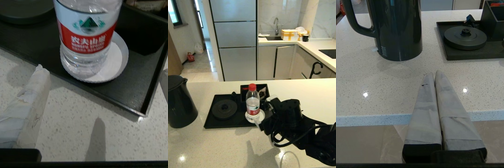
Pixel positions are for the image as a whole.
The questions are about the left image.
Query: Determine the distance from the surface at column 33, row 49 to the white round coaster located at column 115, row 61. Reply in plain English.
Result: Best guess: 11.8 cm.
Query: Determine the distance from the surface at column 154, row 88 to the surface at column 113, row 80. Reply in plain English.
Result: Best guess: 5.5 cm.
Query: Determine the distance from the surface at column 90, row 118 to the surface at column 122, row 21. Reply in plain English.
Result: Best guess: 14.0 cm.
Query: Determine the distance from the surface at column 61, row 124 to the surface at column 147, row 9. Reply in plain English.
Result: Best guess: 19.9 cm.
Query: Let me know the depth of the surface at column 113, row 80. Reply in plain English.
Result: Its depth is about 20.5 cm.
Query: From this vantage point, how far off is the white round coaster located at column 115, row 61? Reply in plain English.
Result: 19.9 cm from the camera.
